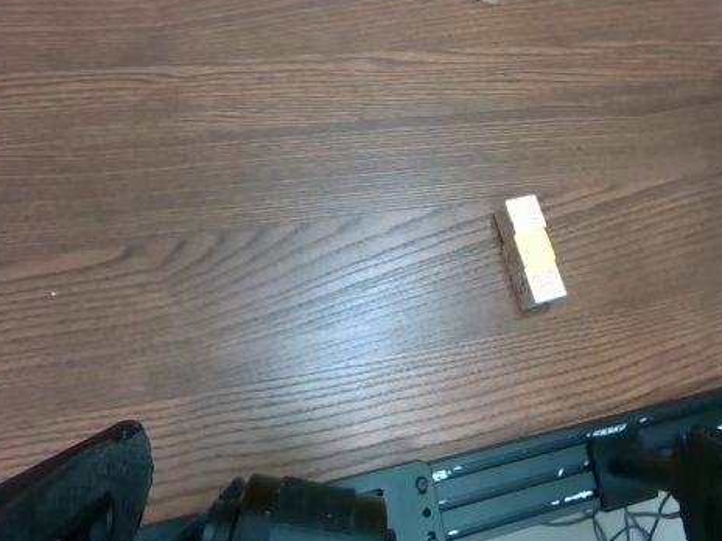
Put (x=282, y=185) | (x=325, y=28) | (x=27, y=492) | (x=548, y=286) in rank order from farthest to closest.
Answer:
(x=325, y=28) > (x=282, y=185) > (x=548, y=286) > (x=27, y=492)

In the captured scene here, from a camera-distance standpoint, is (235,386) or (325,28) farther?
(325,28)

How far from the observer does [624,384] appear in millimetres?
417

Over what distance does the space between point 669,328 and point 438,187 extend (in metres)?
0.25

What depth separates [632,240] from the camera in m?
0.46

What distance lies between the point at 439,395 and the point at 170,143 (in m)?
0.30

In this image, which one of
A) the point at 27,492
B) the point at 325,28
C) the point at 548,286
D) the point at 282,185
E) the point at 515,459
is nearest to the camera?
the point at 27,492

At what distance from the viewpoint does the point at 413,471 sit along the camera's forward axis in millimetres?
358

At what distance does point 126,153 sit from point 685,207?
51.4cm

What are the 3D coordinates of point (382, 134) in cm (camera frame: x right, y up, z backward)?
(2.0, 12.3, -45.8)

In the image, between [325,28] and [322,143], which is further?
[325,28]

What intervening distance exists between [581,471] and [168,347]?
328mm

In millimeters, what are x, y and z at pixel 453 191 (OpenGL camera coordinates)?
(84, 71, -450)

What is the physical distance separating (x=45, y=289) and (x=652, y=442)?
1.584 ft

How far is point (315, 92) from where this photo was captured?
0.46m

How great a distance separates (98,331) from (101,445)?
33.8 cm

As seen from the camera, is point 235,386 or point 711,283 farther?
point 711,283

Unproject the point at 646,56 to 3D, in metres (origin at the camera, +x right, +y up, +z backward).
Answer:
(0.310, 0.233, -0.520)

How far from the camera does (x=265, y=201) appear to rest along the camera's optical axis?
428 millimetres

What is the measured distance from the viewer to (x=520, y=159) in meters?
0.47

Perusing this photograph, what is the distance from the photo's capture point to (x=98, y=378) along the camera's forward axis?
1.240 ft

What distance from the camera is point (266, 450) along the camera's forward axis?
14.79 inches

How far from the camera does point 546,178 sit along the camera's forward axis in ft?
1.52
